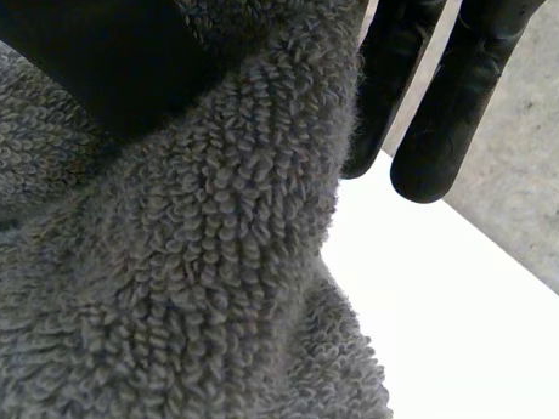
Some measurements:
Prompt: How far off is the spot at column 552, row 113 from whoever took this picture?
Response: Roughly 54.2 centimetres.

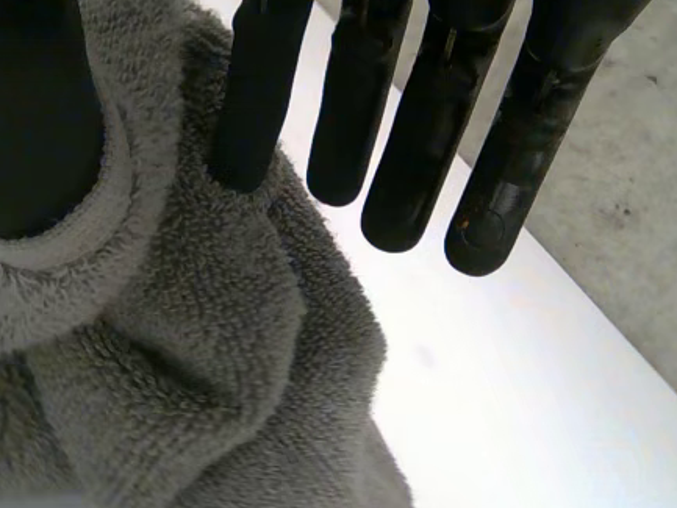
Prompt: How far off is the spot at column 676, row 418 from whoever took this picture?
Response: Roughly 56.3 centimetres.

